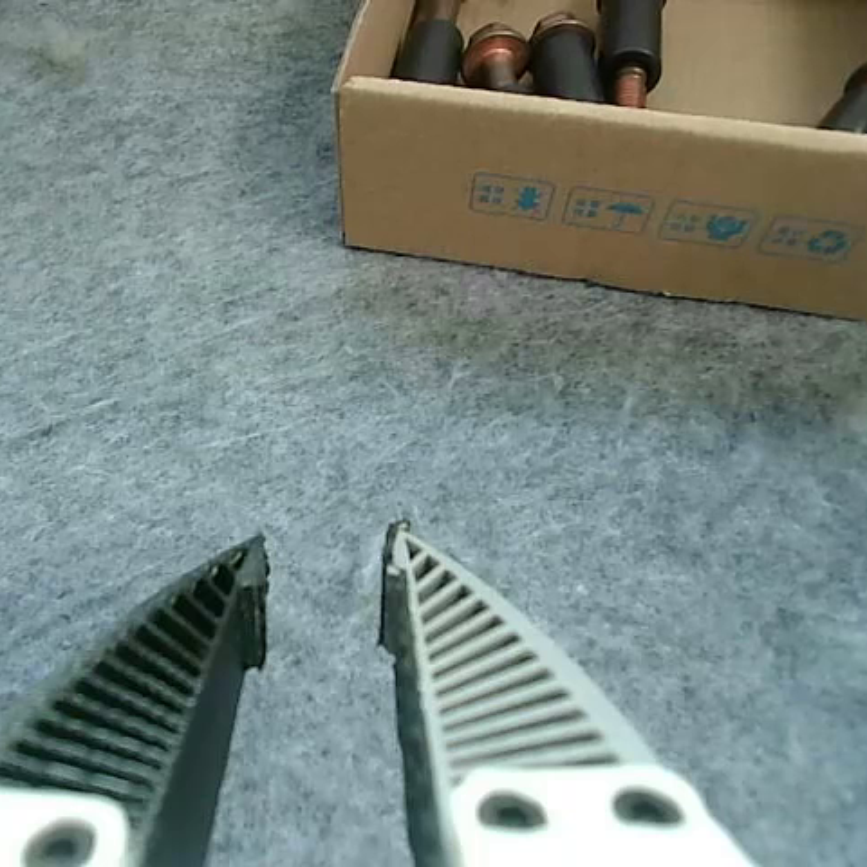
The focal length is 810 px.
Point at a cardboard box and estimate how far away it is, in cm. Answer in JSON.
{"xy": [710, 194], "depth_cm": 17.8}
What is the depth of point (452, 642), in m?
0.102
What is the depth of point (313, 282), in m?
0.218
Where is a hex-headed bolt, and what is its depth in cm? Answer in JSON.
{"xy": [634, 49], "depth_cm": 22.6}
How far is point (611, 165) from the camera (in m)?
0.178
